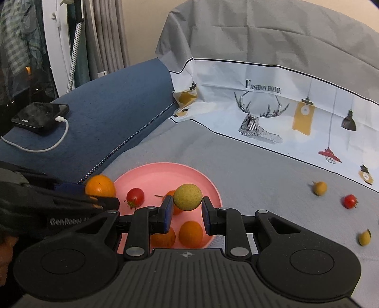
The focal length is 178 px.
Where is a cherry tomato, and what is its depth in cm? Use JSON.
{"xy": [135, 196], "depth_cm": 28.4}
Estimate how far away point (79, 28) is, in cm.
46.3
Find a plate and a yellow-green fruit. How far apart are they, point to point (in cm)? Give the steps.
Plate: at (161, 175), depth ≈ 34.0 cm
Yellow-green fruit: at (188, 194), depth ≈ 14.3 cm
Gap across the image ≈ 5.3 cm
Depth gap = 34.0 − 14.3 = 19.7 cm
Straight-line distance = √(gap across the image² + depth gap²) = √(5.3² + 19.7²) = 20.4 cm
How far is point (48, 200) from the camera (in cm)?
8.4
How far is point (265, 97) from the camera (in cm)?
48.6
